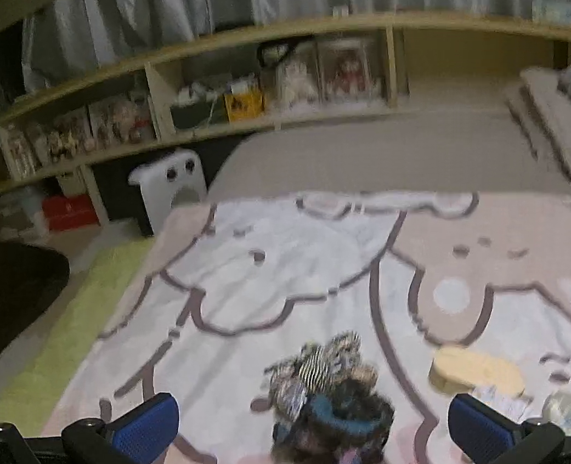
For the point at x=382, y=171 and the point at x=531, y=347, which is farther from the camera? Return JSON.
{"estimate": "point at x=382, y=171"}

I'm wondering how far the point at x=501, y=340 is from the point at x=489, y=369. Measure in centimetres. Return JSON.
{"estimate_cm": 6.3}

Please report the distance between the lens and the point at x=489, y=369. Measure in centimetres. Return JSON.
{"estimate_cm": 32.1}

